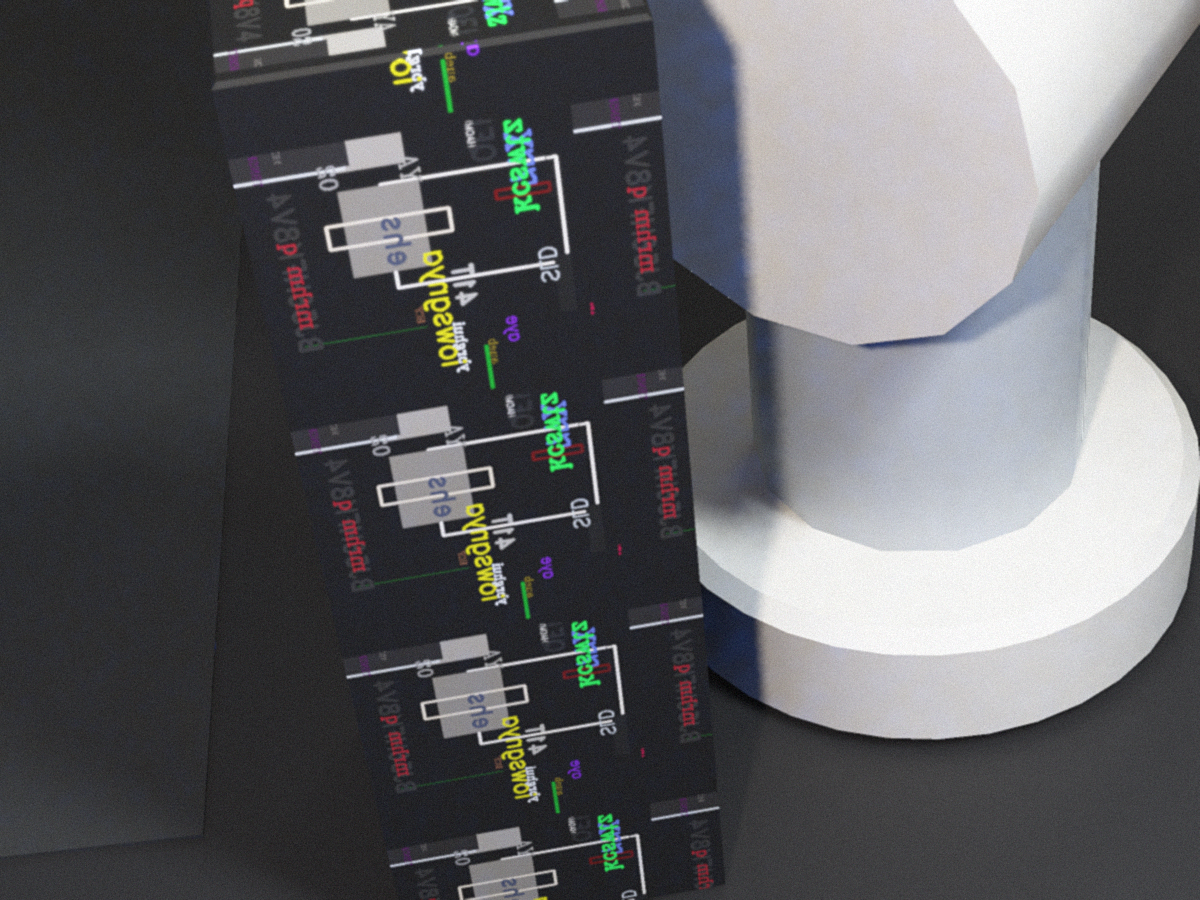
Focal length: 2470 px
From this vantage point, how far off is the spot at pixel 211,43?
about 381 mm
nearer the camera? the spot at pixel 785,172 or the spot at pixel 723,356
the spot at pixel 785,172
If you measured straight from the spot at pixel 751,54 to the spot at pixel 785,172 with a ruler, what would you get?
about 25 mm
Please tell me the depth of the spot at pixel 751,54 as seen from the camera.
about 447 mm
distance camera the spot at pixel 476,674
about 465 mm
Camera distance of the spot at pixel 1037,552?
about 536 mm
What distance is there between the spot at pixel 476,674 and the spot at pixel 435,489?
about 49 mm
